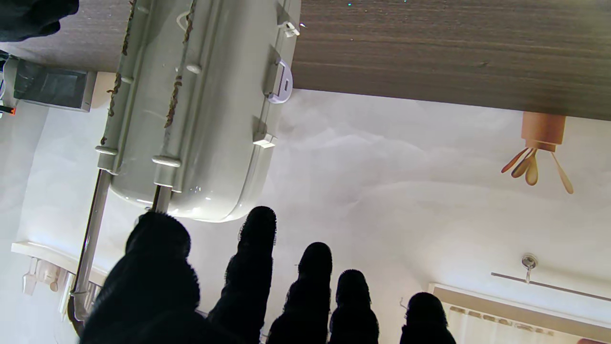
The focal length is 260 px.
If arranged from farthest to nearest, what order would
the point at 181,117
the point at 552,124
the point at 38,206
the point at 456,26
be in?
1. the point at 38,206
2. the point at 552,124
3. the point at 456,26
4. the point at 181,117

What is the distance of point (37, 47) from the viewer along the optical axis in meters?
0.66

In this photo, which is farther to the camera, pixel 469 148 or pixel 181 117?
pixel 469 148

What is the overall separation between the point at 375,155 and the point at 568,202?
1.045 ft

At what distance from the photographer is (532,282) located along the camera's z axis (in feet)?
1.36

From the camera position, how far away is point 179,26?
255mm

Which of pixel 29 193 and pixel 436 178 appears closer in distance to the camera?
pixel 436 178

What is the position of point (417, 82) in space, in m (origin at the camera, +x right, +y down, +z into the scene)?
(0.212, -0.180, 0.453)

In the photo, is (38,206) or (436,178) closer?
(436,178)

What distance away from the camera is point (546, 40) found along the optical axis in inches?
12.30

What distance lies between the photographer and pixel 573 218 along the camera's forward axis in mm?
415

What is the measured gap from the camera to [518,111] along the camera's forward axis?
0.46 m

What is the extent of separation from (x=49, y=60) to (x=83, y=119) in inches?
7.59

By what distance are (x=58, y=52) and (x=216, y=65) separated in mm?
778

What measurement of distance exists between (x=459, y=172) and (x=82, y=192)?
0.96m

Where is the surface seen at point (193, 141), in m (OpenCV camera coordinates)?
(-0.083, -0.036, 0.209)

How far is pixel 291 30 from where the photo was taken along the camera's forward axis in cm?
24.1

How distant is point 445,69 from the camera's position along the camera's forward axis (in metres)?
0.41

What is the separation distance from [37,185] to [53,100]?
27.0 centimetres

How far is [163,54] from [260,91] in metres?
0.12

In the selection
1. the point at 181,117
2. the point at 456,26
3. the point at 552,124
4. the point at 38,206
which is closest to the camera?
the point at 181,117

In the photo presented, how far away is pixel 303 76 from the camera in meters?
0.52

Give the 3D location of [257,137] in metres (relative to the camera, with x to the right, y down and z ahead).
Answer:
(-0.034, -0.042, 0.230)
